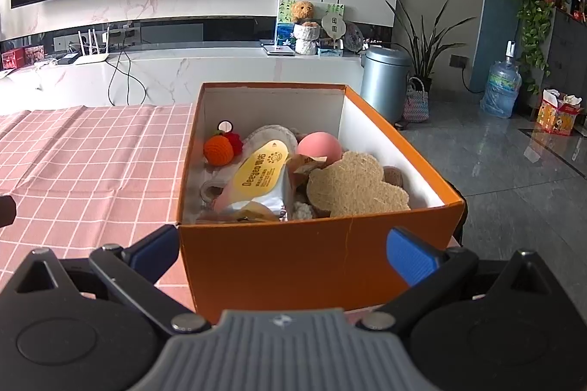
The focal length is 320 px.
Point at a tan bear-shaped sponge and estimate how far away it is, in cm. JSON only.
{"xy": [357, 187], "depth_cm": 29.1}
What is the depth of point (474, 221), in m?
1.006
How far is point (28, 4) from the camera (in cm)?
128.2
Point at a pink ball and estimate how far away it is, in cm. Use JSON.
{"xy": [319, 147], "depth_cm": 34.8}
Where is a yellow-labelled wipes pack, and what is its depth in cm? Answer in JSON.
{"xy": [262, 174], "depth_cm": 28.8}
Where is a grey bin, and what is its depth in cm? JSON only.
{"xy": [385, 81], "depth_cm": 153.2}
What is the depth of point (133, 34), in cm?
161.4
